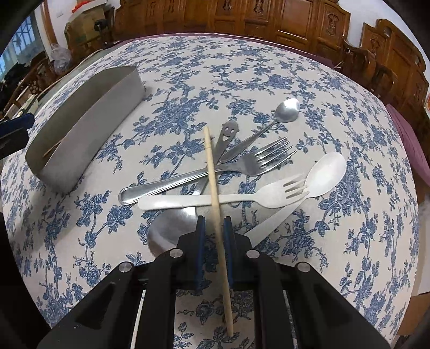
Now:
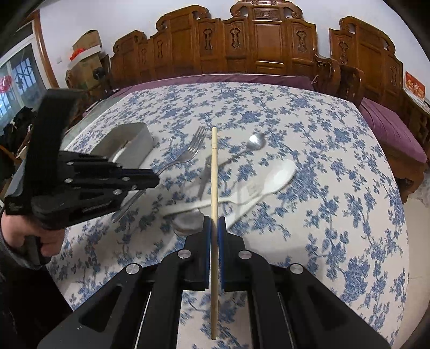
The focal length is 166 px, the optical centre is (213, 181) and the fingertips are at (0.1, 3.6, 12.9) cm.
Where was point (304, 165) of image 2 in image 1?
[348, 162]
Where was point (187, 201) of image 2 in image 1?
[184, 192]
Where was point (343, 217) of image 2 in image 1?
[378, 242]
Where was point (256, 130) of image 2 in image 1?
[289, 98]
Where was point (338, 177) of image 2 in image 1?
[378, 188]
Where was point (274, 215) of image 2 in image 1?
[314, 233]
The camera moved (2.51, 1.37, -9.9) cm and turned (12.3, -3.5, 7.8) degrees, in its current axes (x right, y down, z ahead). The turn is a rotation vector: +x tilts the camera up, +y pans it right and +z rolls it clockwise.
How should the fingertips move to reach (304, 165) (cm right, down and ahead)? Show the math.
In image 1: (348, 162)
Lens distortion: too large to triangulate
Depth ≈ 25.3 cm
Right of the camera ≈ 15.5 cm
Down from the camera ≈ -2.8 cm
Offset = (right, down, depth) - fingertips = (15.5, -2.8, 25.3) - (0.1, 3.6, 12.9) = (15.4, -6.4, 12.4) cm
Between the fingers? no
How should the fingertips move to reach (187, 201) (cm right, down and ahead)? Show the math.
In image 1: (184, 192)
Lens distortion: small
Corrected for the turn = (184, 192) rotated by (-12.3, 3.5, -7.8) degrees = (198, 232)
Disparity in y = 232 - 201 = 31 px
Pixels from centre = 232 - 181 = 51 px
Depth = (focal length · move down - pixels from centre · move ahead) / disparity = (166 · 1.37 - 51 · (-9.9)) / 31 = (227.42 - (-504.9)) / 31 = 732.32 / 31 = 23.6 cm
Right of the camera = (x - centre x) · depth / focal length = (187 - 213) · 23.6 / 166 = -3.7 cm
Down from the camera = (y - centre y) · depth / focal length = (201 - 181) · 23.6 / 166 = 2.8 cm
Offset = (right, down, depth) - fingertips = (-3.7, 2.8, 23.6) - (0.1, 3.6, 12.9) = (-3.8, -0.8, 10.7) cm
Between the fingers? no
